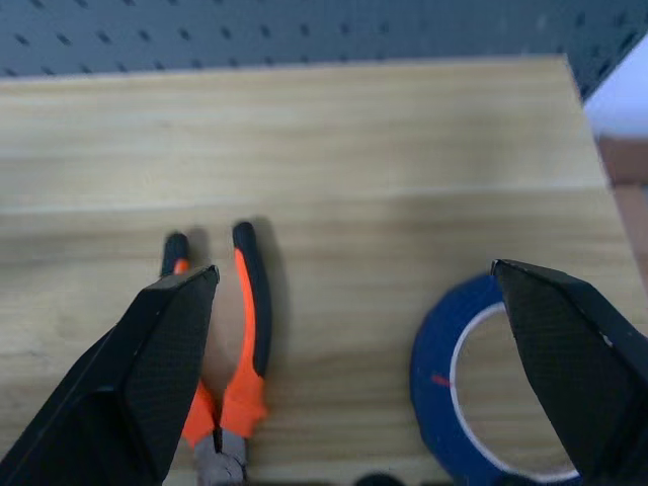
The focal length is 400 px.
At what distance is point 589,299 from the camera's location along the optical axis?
0.245 feet

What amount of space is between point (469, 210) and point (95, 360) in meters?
0.202

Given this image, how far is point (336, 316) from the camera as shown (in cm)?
19.8

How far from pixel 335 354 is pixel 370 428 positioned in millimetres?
35

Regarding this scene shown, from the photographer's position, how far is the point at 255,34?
0.252 metres

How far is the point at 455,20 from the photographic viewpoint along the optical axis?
0.251m

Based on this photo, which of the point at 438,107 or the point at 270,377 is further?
the point at 438,107

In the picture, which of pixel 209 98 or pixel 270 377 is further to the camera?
pixel 209 98

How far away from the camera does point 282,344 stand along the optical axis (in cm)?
19.2

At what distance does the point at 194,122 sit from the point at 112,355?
0.212 metres

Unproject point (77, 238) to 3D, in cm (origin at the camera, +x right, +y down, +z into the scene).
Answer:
(-13.3, -0.3, 21.7)

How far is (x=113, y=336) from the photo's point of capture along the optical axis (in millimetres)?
67

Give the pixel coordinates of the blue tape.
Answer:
(486, 390)

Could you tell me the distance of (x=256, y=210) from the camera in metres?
0.222

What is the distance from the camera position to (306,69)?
266 millimetres

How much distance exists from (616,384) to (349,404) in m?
0.132

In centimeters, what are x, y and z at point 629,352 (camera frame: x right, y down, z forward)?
(4.9, 1.8, 6.3)

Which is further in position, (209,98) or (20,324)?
(209,98)
